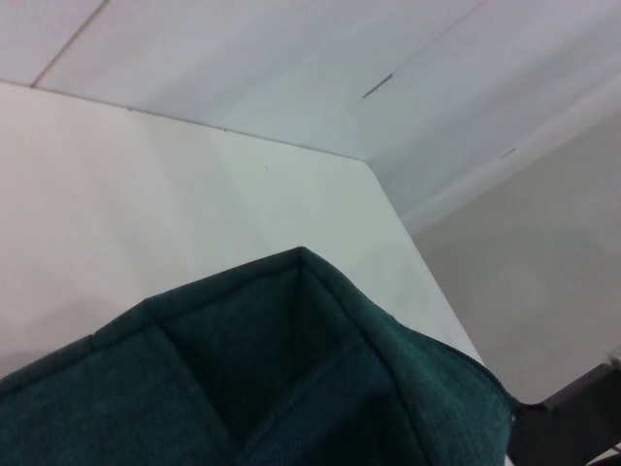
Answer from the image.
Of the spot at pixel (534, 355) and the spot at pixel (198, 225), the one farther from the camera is the spot at pixel (534, 355).
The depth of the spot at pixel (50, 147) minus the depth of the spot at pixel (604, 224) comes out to -93.2 centimeters.
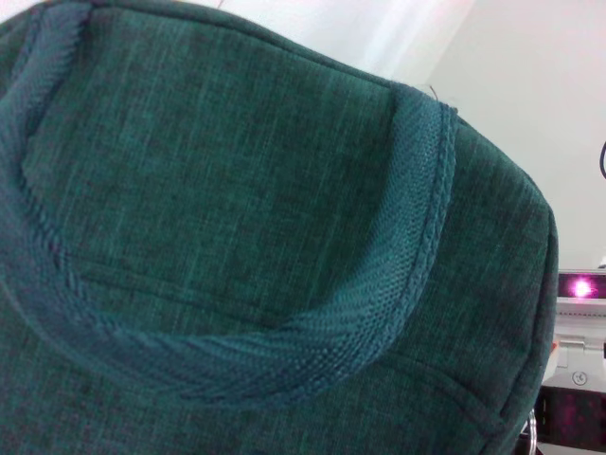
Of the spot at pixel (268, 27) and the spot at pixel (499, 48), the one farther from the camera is the spot at pixel (499, 48).
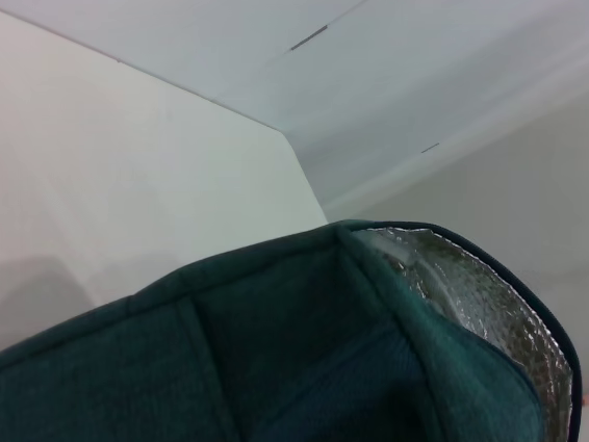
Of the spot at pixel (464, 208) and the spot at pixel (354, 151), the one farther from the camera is the spot at pixel (464, 208).
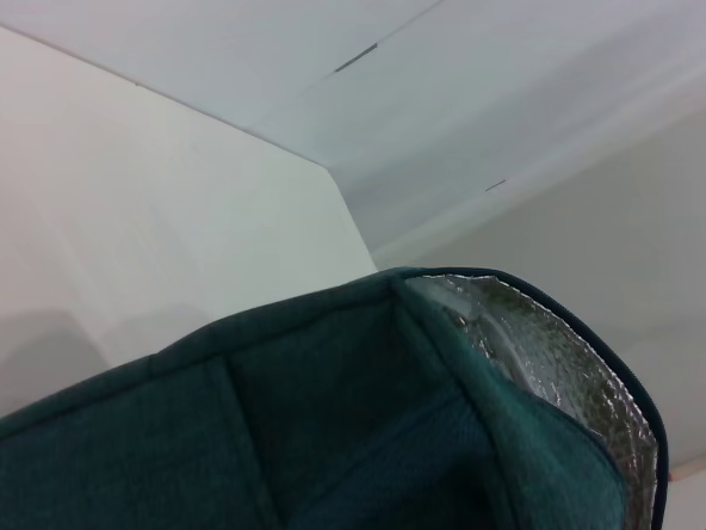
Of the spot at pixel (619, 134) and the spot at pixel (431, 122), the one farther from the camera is the spot at pixel (619, 134).
